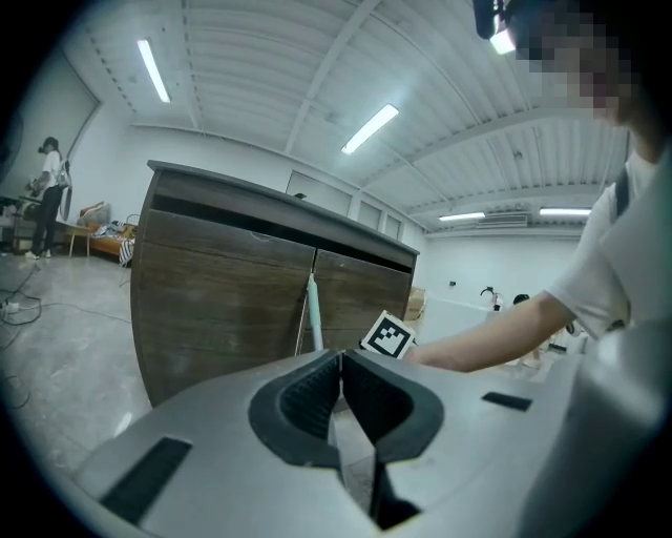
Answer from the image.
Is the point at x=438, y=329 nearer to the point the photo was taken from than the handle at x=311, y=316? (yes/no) no
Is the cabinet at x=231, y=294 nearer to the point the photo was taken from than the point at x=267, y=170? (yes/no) yes
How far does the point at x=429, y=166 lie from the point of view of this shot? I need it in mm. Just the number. 2419
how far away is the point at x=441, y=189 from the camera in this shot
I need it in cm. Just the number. 298.0
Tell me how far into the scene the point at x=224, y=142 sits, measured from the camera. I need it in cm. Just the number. 220.9
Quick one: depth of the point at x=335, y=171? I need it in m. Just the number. 3.277
